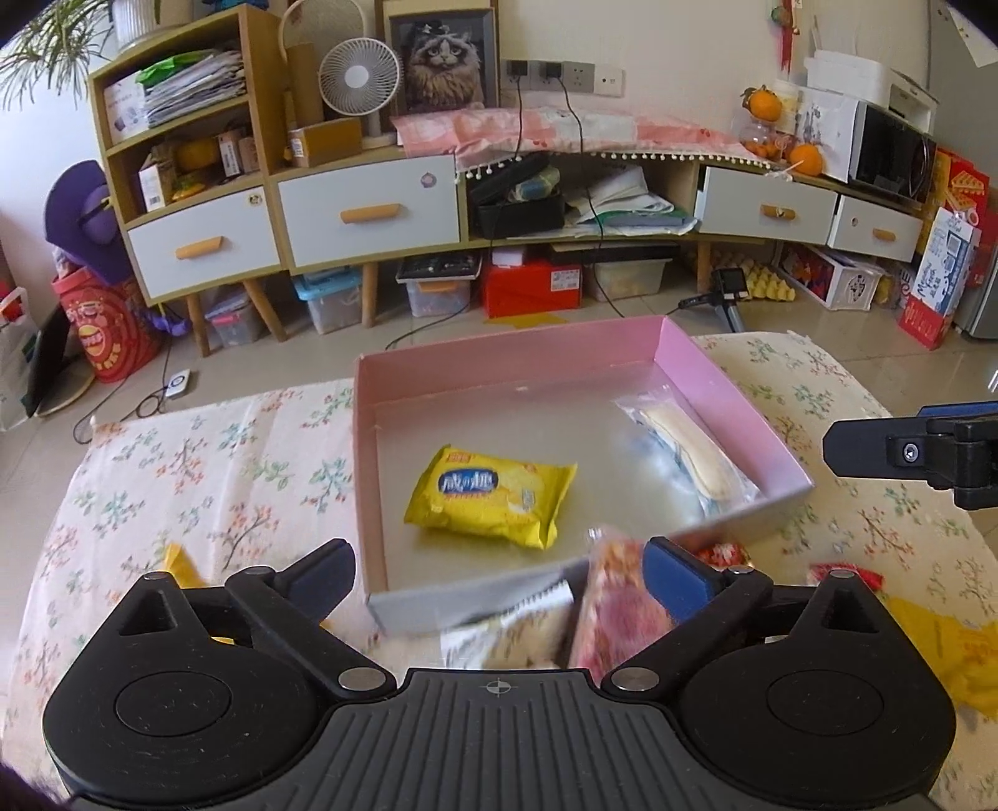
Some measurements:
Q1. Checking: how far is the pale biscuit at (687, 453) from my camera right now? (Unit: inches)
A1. 10.8 in

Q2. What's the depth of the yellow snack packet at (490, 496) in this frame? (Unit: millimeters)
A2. 251 mm

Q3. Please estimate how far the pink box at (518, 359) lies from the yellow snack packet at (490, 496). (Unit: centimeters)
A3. 13.9 cm

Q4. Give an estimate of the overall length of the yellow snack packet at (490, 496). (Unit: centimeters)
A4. 8.1 cm

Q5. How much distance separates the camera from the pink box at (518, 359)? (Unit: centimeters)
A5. 35.5 cm

